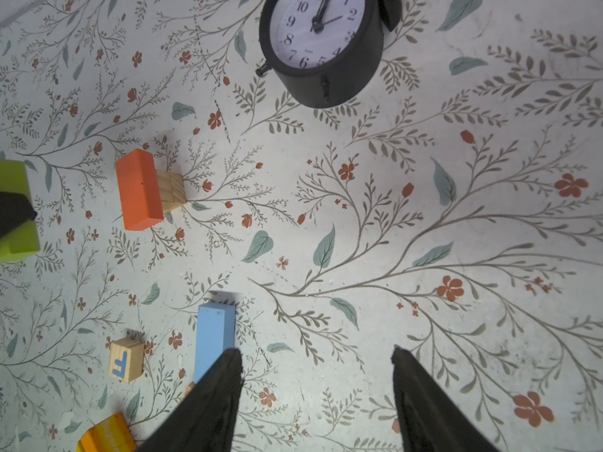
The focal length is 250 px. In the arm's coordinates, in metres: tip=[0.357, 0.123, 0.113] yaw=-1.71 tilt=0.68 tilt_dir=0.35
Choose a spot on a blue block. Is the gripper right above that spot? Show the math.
Blue block: pixel (215, 316)
Where the gripper would land: (363, 309)
Offset right in the image ≈ -0.121 m
Offset up in the image ≈ -0.010 m
Image right, in the arm's axes = (cos(yaw), sin(yaw)) = (cos(-1.71), sin(-1.71)) = (-0.139, -0.990)
Image up, in the arm's axes = (-sin(yaw), cos(yaw)) = (0.990, -0.139)
Move = offset right × image right + offset up × image up = -0.121 × (-0.139, -0.990) + (-0.010) × (0.990, -0.139) = (0.007, 0.121) m
Target = tip + move = (0.357, 0.123) + (0.007, 0.121) = (0.364, 0.244) m
Distance to move = √(0.007² + 0.121²) = 0.121 m
Lined up (within 0.02 m)? 0.121 ≥ 0.02, so no
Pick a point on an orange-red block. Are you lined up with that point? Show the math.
Orange-red block: pixel (142, 211)
Where the gripper would land: (363, 309)
Offset right in the image ≈ -0.171 m
Offset up in the image ≈ 0.072 m
Image right, in the arm's axes = (cos(yaw), sin(yaw)) = (cos(-1.71), sin(-1.71)) = (-0.139, -0.990)
Image up, in the arm's axes = (-sin(yaw), cos(yaw)) = (0.990, -0.139)
Move = offset right × image right + offset up × image up = -0.171 × (-0.139, -0.990) + 0.072 × (0.990, -0.139) = (0.095, 0.159) m
Target = tip + move = (0.357, 0.123) + (0.095, 0.159) = (0.452, 0.282) m
Distance to move = √(0.095² + 0.159²) = 0.185 m
Lined up (within 0.02 m)? 0.185 ≥ 0.02, so no
